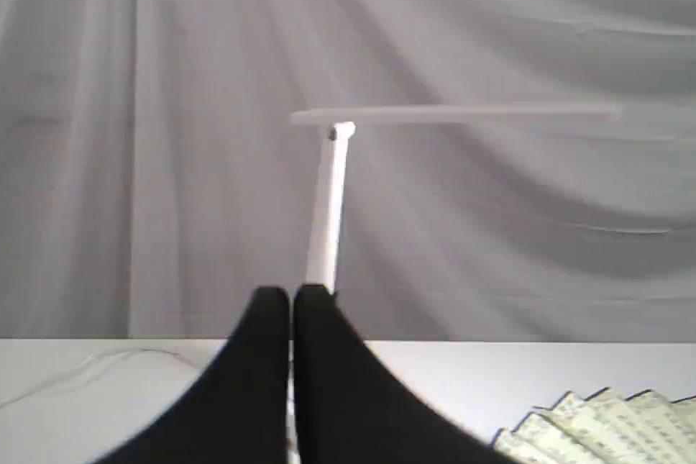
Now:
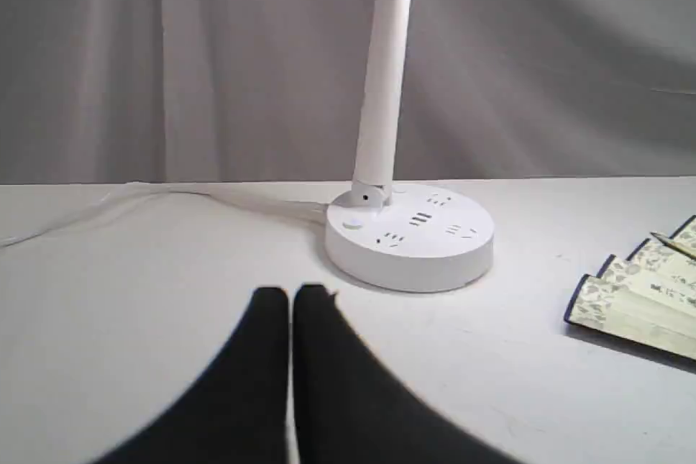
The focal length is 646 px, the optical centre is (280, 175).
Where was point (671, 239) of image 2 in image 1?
[550, 412]
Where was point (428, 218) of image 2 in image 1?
hidden
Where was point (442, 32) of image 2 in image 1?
[386, 169]
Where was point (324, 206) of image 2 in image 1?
hidden
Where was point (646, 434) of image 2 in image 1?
out of view
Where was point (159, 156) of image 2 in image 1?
[125, 275]
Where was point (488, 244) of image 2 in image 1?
hidden
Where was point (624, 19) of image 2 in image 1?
[544, 164]
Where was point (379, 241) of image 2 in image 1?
hidden
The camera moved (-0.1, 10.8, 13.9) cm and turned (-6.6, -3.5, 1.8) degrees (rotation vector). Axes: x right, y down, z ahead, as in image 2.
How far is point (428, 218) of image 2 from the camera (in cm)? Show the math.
Same point in image 1: hidden, so can't triangulate
Estimated depth ≈ 55.7 cm
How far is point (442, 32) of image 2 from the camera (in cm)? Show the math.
Same point in image 1: (386, 169)
Lens distortion: small
Corrected for the turn = (386, 169) rotated by (6.6, 3.5, -1.8) degrees = (427, 90)
Shift in y = 90 - 32 = 58 px
Pixels from centre = 90 - 175 = -85 px
Depth = (focal length × move down - pixels from centre × move ahead) / shift = (646 × 10.8 - (-85) × 13.9) / 58 = (6976.8 - (-1181.5)) / 58 = 8158.3 / 58 = 140.7 cm
